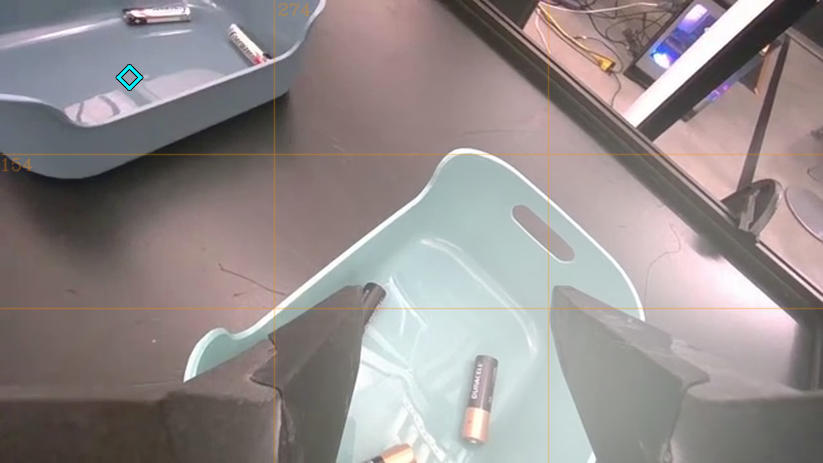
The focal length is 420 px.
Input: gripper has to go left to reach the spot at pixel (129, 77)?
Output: Yes
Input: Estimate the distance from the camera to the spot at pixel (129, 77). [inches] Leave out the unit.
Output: 11.9
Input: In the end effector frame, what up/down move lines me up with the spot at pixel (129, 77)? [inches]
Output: up 2.1
